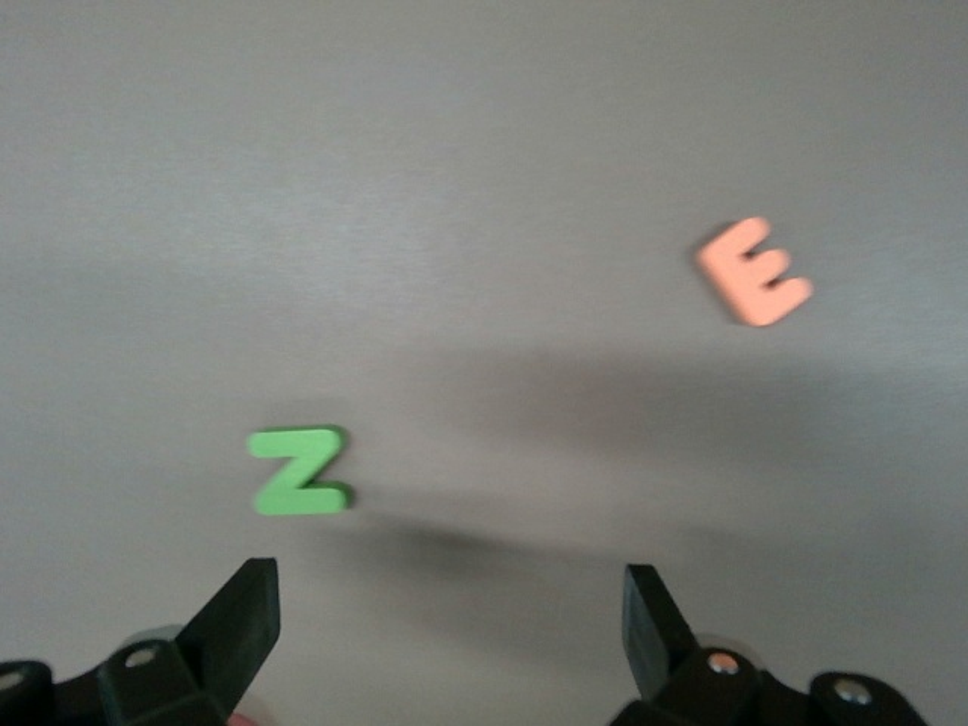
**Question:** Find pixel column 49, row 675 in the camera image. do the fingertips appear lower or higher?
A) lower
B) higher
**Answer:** B)

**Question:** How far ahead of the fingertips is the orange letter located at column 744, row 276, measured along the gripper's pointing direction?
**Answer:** 0.029 m

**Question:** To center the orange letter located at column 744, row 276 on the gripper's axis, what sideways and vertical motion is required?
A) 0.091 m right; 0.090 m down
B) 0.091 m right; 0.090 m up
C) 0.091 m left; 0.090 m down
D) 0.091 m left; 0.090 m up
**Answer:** B)

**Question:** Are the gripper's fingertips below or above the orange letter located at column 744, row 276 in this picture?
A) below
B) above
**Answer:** A)

